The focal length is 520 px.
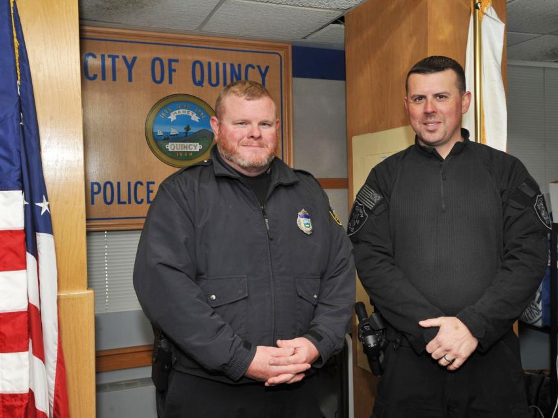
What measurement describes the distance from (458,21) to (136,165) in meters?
2.03

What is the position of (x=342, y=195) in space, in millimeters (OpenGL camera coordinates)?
(467, 102, -3842)

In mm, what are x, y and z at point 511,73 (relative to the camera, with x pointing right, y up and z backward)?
(1836, 1072, -4133)

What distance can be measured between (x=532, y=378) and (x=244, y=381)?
8.50 ft

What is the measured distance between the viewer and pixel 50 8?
6.21 feet

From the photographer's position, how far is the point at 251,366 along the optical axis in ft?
5.08

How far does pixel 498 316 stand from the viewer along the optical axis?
5.70 feet

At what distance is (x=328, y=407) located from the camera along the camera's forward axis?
3348 mm

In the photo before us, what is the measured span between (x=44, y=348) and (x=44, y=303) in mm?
156

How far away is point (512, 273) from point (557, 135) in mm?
3069

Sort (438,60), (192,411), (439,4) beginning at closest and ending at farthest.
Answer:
(192,411)
(438,60)
(439,4)

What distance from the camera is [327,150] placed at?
3795mm

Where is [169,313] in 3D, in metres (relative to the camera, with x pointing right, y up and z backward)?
(-0.33, -0.32, -1.57)

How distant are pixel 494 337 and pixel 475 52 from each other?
134cm

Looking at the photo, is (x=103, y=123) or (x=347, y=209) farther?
(x=347, y=209)

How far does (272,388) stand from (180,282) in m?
0.48

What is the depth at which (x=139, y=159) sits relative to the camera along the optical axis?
3.30 m

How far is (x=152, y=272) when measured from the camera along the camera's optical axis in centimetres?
158

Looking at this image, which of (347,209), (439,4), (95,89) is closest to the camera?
(439,4)

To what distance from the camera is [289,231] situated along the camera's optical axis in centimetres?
176

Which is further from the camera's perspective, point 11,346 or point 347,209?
point 347,209

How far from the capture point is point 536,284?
1.81 meters

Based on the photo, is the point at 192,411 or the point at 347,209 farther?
the point at 347,209
